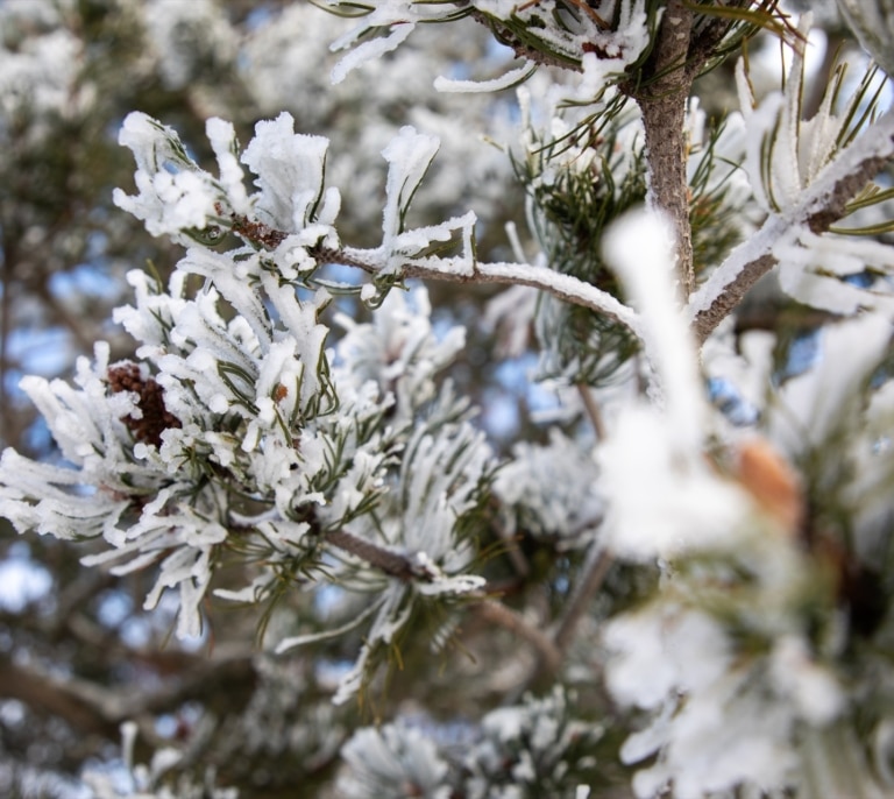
[INFO] the small pine cone at (144, 403) tip-to-tip length: 3.5 centimetres.
[INFO] width of the frozen twig at (522, 630): 0.8 centimetres.
[INFO] far object the frozen twig at (522, 630) vs the pine branch at (495, 276): The frozen twig.
